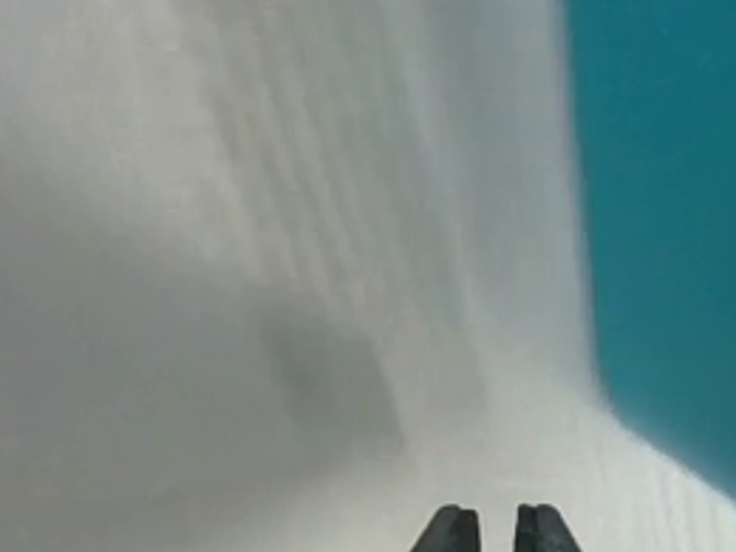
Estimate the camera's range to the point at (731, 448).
14.4 cm.
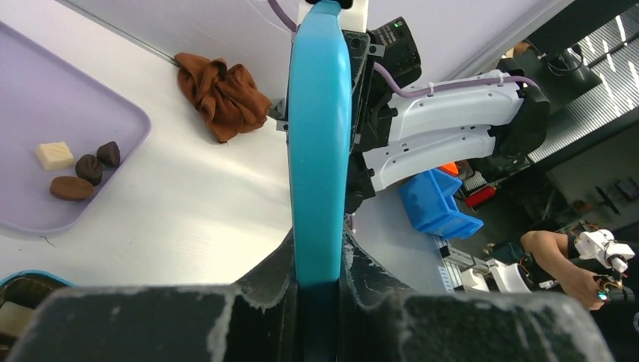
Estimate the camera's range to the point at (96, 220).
34.9 cm.
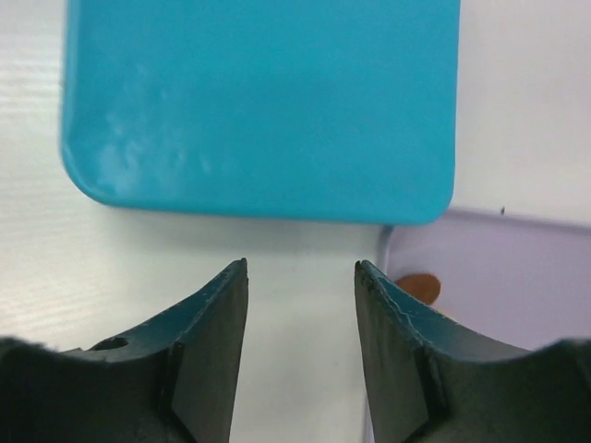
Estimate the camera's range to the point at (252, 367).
23.5 cm.
